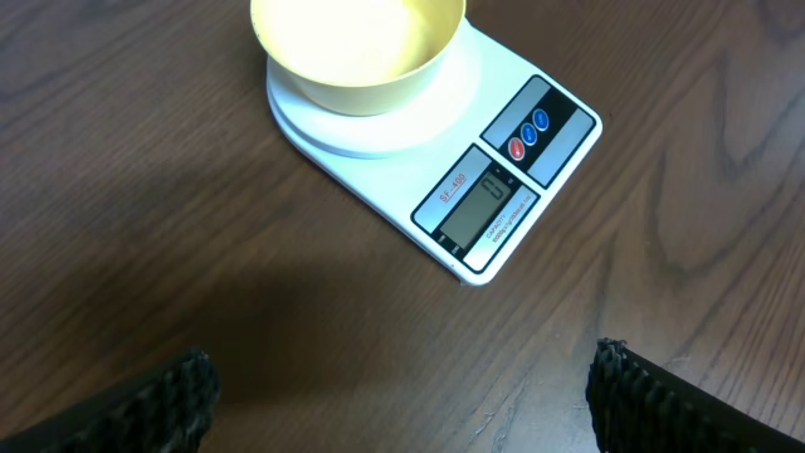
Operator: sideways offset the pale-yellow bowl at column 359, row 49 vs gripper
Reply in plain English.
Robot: Compared with the fingertips, the pale-yellow bowl at column 359, row 49 sits off to the side by 0.029 m to the left.
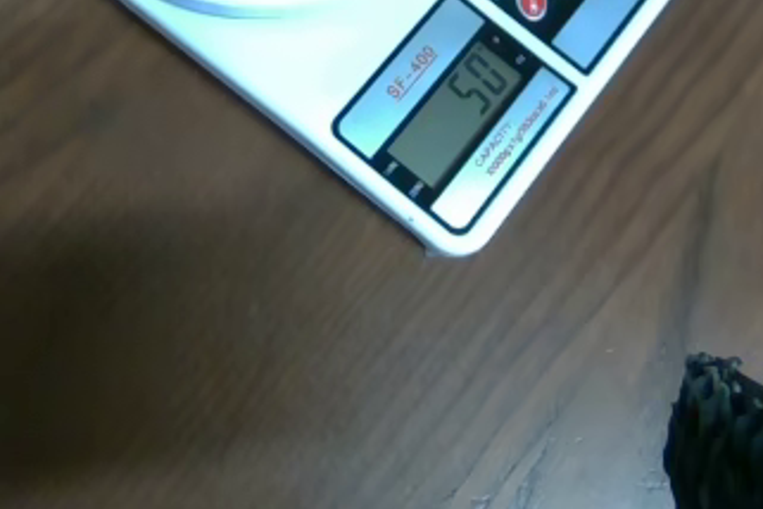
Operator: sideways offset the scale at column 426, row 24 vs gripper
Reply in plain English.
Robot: Compared with the fingertips, the scale at column 426, row 24 sits off to the side by 0.035 m to the right.
